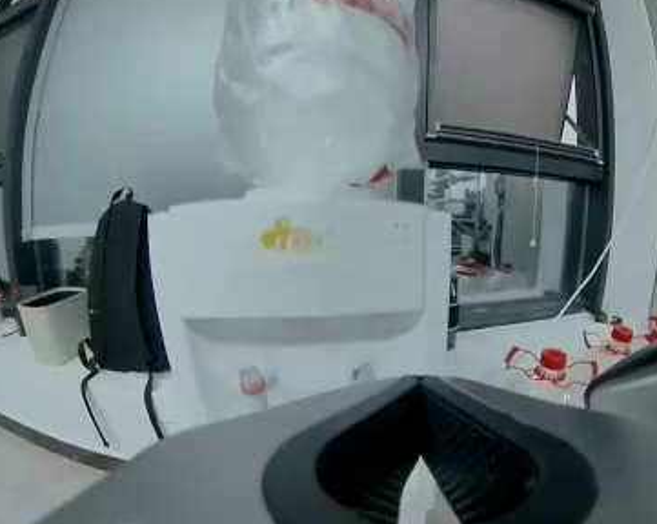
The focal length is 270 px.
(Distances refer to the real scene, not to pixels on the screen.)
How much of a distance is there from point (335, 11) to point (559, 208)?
4.668 ft

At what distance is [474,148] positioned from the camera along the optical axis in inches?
31.22

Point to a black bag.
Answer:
(122, 286)

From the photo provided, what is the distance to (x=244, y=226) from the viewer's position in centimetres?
25.2

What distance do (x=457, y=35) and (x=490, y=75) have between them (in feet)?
0.710

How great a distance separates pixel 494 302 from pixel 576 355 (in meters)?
0.520

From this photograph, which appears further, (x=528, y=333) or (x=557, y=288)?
(x=557, y=288)

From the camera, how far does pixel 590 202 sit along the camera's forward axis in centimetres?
84.4

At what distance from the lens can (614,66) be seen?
585 mm

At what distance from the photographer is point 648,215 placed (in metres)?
0.560

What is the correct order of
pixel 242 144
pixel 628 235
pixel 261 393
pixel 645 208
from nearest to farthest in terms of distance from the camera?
pixel 261 393 → pixel 242 144 → pixel 645 208 → pixel 628 235

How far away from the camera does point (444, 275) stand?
10.08 inches

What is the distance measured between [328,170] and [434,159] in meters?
0.656

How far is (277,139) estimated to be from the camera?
0.291 m

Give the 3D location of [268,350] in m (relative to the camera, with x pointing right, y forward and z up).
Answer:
(-0.069, 0.314, -0.098)

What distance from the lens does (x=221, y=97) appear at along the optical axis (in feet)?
0.995

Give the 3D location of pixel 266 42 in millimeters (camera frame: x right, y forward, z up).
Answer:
(-83, 259, 232)

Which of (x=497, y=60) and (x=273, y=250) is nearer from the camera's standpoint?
(x=273, y=250)
